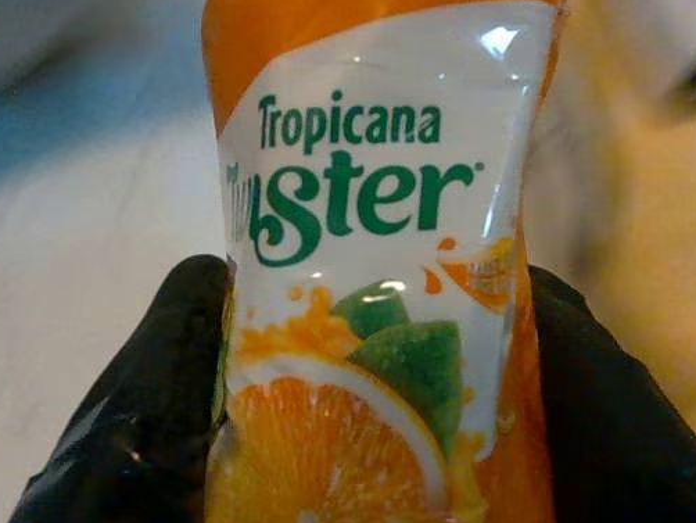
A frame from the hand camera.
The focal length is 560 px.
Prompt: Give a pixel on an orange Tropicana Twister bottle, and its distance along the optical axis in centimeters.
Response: (369, 185), 6.0 centimeters

